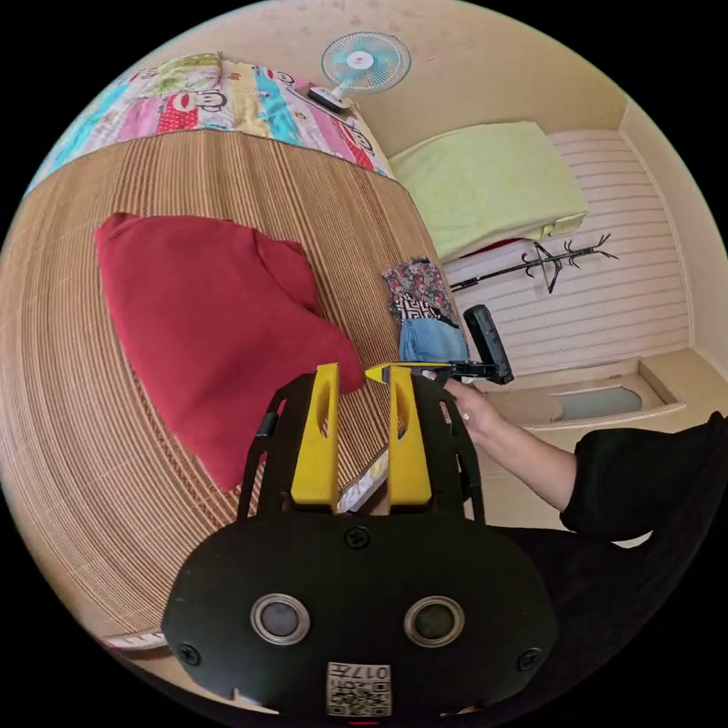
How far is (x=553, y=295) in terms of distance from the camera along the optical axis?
57.25 inches

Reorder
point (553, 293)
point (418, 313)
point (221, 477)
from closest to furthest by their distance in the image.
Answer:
1. point (221, 477)
2. point (418, 313)
3. point (553, 293)

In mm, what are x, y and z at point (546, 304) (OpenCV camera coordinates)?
(1678, -639, 1538)

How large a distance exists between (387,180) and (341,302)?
65.1cm

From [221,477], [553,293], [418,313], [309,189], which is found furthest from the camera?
[553,293]

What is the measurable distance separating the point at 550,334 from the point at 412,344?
80.38 inches

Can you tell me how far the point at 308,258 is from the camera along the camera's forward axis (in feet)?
1.19

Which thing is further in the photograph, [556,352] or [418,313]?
[556,352]

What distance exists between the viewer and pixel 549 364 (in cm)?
174.0

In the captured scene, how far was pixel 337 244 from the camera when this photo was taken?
0.42 metres

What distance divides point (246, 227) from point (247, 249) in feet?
0.14

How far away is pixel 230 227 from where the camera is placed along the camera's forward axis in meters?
0.23

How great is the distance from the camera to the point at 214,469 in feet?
0.66

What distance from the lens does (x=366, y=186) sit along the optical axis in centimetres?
52.6

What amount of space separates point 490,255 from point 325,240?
1.90 meters

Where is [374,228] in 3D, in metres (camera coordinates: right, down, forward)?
(0.018, -0.406, 0.527)

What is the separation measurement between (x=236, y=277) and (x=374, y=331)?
0.31m

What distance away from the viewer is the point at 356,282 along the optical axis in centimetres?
45.0

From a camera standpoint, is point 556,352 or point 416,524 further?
point 556,352

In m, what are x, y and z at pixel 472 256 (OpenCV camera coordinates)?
(0.993, -1.099, 1.721)

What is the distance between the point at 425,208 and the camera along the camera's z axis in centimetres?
132.7

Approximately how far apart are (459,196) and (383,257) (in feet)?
4.38

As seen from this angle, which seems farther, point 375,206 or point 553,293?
point 553,293
